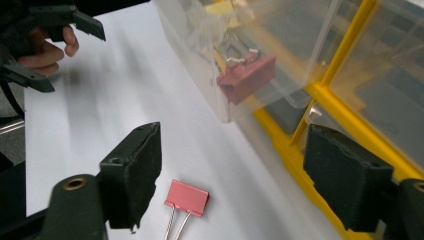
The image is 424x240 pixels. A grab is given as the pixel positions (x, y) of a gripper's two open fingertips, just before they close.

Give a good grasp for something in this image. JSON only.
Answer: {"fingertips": [[178, 178], [191, 228]]}

